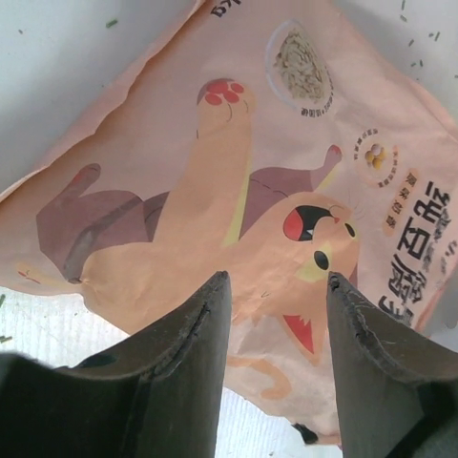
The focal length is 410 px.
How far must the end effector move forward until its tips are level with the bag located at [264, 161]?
Approximately 9.9 centimeters

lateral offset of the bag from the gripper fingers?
Left 0.8 centimeters

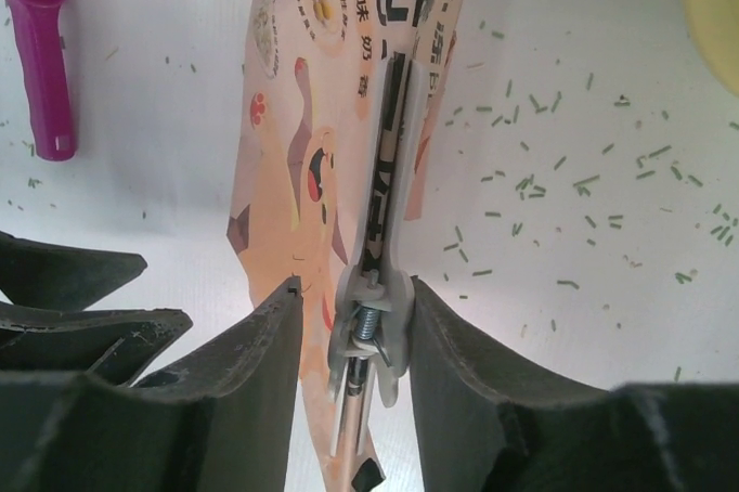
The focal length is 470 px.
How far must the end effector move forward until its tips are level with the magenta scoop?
Approximately 23.5 centimeters

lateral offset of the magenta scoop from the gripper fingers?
Left 22.5 centimeters

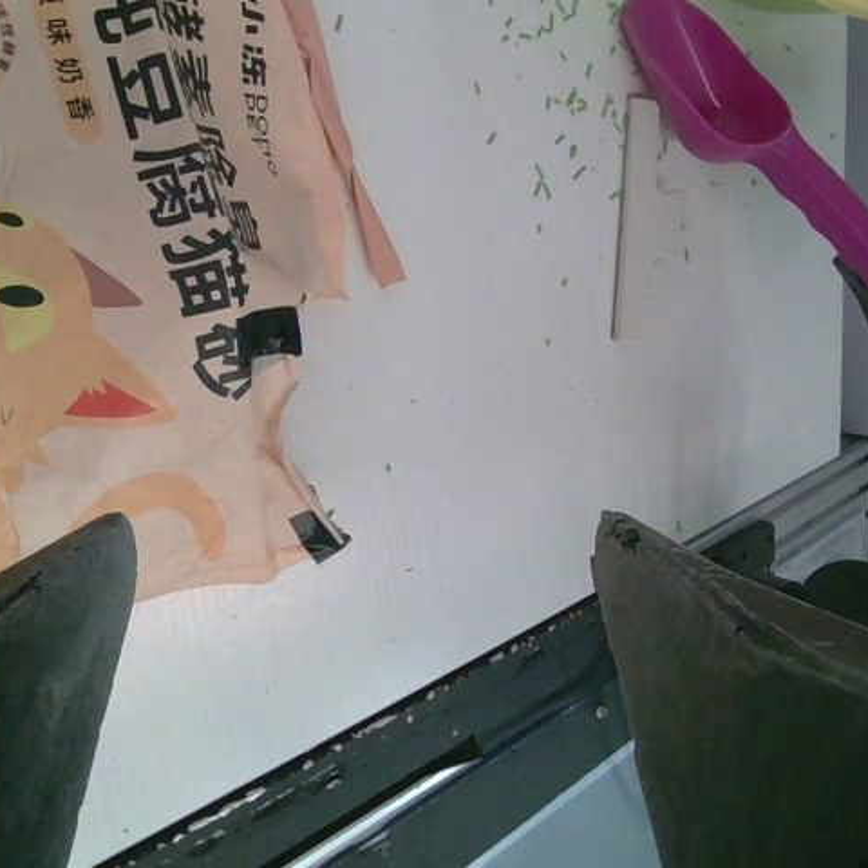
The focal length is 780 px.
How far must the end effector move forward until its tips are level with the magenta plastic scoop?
Approximately 37.4 centimeters

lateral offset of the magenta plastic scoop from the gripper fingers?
Right 22.0 centimeters

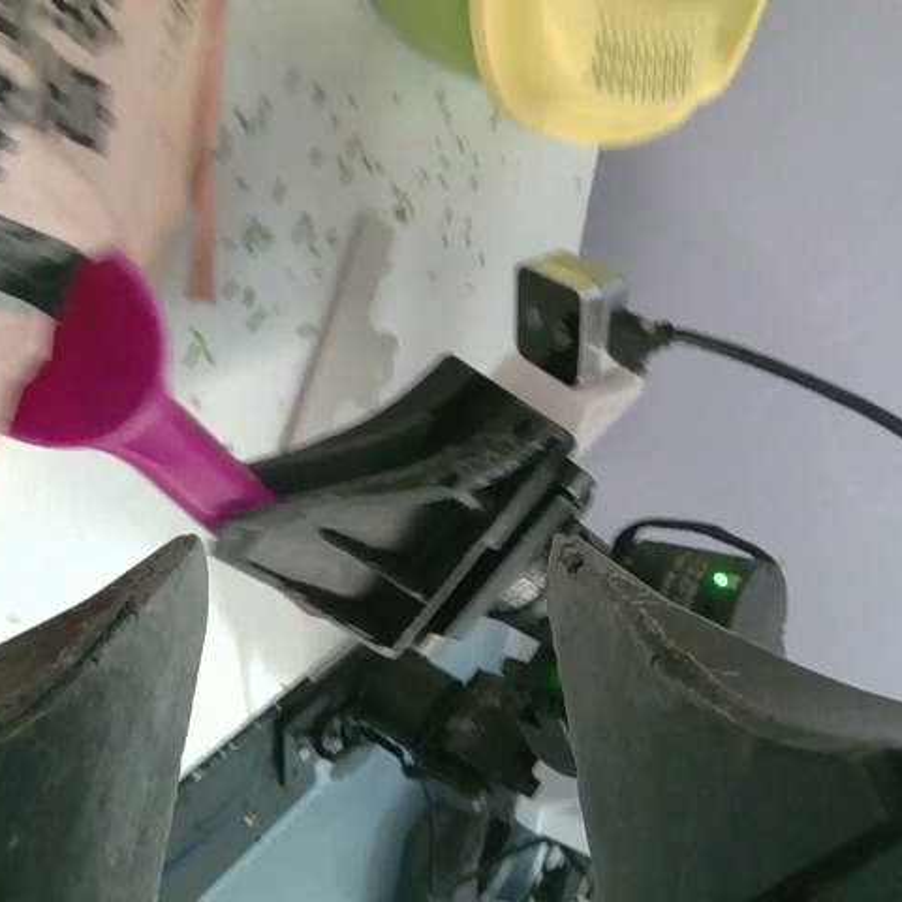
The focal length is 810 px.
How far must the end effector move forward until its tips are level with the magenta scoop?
Approximately 6.8 centimeters

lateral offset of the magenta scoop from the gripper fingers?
Left 7.6 centimeters

